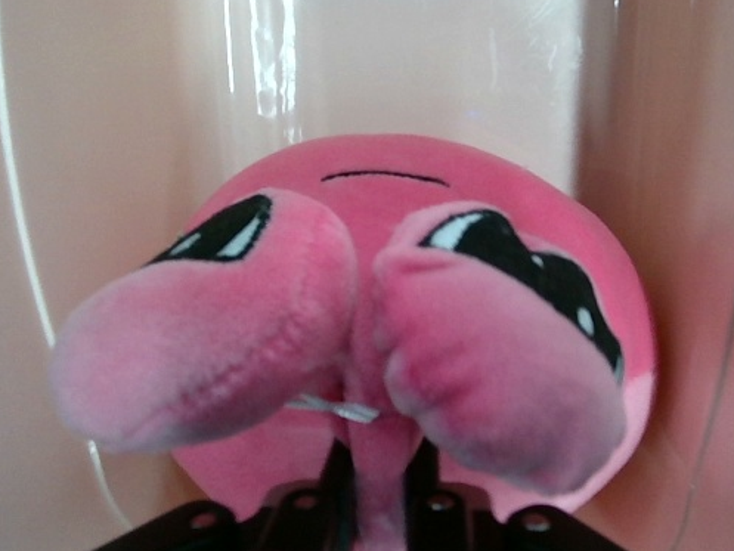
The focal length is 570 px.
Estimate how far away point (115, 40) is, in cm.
21.6
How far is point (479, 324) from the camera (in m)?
0.11
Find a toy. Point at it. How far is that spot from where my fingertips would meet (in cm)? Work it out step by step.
Where the fingertips would meet: pixel (391, 463), depth: about 16.4 cm
Toy: pixel (403, 285), depth: about 11.3 cm
Ahead = object depth - fingertip depth = 11.3 - 16.4 = -5.1 cm
Right of the fingertips: about 0.6 cm
Down from the fingertips: about -5.4 cm
Straight-line distance = sqrt(ahead^2 + right^2 + down^2) = sqrt((-5.1)^2 + 0.6^2 + (-5.4)^2) = 7.5 cm
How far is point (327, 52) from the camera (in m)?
0.25
